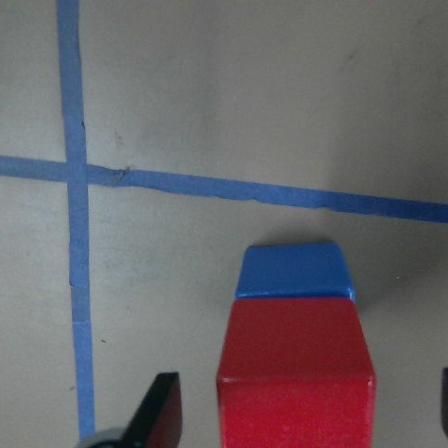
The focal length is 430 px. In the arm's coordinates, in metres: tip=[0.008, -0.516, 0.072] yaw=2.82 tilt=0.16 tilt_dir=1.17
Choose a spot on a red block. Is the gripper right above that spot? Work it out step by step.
Red block: pixel (296, 380)
Spot straight below the gripper: (308, 380)
Gap right in the image: about -0.005 m
Gap up in the image: about 0.016 m
Image right, in the arm's axes = (cos(yaw), sin(yaw)) = (cos(2.82), sin(2.82)) = (-0.949, 0.316)
Image up, in the arm's axes = (-sin(yaw), cos(yaw)) = (-0.316, -0.949)
Move = gap right * image right + gap up * image up = -0.005 * (-0.949, 0.316) + 0.016 * (-0.316, -0.949) = (0.000, -0.017) m
New position = tip + move = (0.008, -0.516) + (0.000, -0.017) = (0.008, -0.533) m
Distance to move = sqrt(0.000^2 + (-0.017)^2) = 0.017 m
Lined up (within 0.02 m)? 0.017 < 0.02, so yes
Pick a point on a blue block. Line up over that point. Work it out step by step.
Blue block: pixel (298, 270)
Spot straight below the gripper: (308, 380)
Gap right in the image: about -0.003 m
Gap up in the image: about 0.027 m
Image right, in the arm's axes = (cos(yaw), sin(yaw)) = (cos(2.82), sin(2.82)) = (-0.949, 0.316)
Image up, in the arm's axes = (-sin(yaw), cos(yaw)) = (-0.316, -0.949)
Move = gap right * image right + gap up * image up = -0.003 * (-0.949, 0.316) + 0.027 * (-0.316, -0.949) = (-0.006, -0.027) m
New position = tip + move = (0.008, -0.516) + (-0.006, -0.027) = (0.002, -0.543) m
Distance to move = sqrt((-0.006)^2 + (-0.027)^2) = 0.028 m
Lined up already (within 0.02 m)? 0.028 >= 0.02, so no
